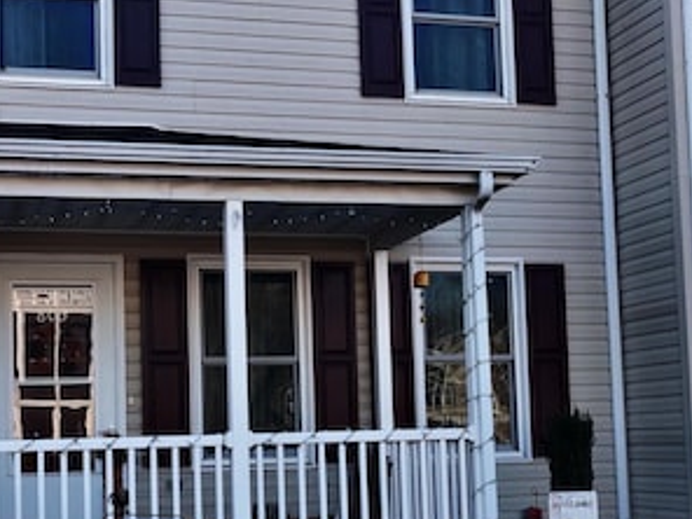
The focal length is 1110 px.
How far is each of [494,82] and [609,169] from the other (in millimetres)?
1178

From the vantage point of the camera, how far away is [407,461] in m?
7.38

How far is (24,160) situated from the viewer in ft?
20.9

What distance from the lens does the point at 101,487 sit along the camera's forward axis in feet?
25.9

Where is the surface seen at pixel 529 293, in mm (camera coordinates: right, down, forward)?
(1462, 285, 9099)

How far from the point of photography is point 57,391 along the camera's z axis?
806cm

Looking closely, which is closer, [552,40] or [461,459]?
[461,459]

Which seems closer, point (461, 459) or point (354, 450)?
point (461, 459)

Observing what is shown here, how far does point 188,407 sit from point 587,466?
2907 mm

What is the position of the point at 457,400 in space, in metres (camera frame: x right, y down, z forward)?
(0.89, 1.15, 8.99)

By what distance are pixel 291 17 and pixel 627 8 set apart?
9.07 ft

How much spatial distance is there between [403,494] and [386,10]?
4.01m

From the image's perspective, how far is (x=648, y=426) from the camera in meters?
8.96

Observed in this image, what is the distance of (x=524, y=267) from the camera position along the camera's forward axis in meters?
9.12

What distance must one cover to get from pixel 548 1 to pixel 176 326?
13.5 ft

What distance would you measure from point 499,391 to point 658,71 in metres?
2.77

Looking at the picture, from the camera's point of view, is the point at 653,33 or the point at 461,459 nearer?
the point at 461,459

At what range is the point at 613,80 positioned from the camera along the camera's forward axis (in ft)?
31.4

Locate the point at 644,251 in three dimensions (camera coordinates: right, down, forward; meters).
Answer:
(2.34, -0.05, 9.10)

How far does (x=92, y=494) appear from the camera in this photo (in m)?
7.87

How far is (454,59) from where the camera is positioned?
9347 millimetres
